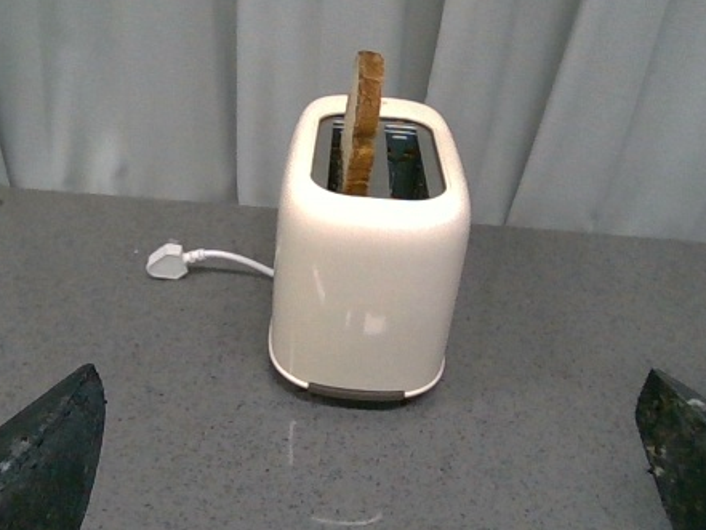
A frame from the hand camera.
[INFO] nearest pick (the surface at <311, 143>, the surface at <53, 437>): surface at <53, 437>
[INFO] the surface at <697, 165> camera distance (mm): 682
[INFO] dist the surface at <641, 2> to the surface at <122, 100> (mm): 509
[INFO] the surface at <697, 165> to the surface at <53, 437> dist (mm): 731
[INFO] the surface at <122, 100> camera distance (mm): 664
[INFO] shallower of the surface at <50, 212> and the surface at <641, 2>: surface at <641, 2>
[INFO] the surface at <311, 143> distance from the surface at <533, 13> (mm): 285
